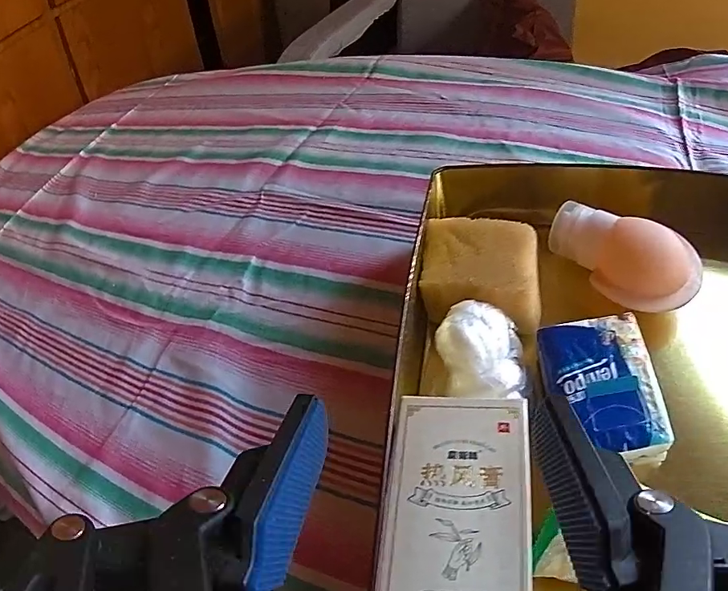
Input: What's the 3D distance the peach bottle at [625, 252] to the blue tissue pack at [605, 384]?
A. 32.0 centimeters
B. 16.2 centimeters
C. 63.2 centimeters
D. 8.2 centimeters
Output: D. 8.2 centimeters
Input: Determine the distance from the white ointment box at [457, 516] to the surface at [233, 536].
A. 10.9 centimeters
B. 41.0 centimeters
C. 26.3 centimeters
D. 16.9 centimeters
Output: A. 10.9 centimeters
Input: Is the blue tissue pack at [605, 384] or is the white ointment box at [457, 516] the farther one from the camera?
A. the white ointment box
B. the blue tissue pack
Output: B. the blue tissue pack
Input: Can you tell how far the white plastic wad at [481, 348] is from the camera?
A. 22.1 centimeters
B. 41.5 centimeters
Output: A. 22.1 centimeters
